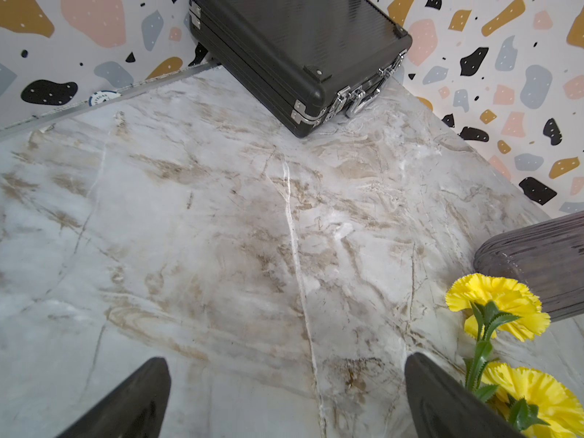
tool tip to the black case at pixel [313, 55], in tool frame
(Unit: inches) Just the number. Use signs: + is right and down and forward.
1.2, -4.9, 10.5

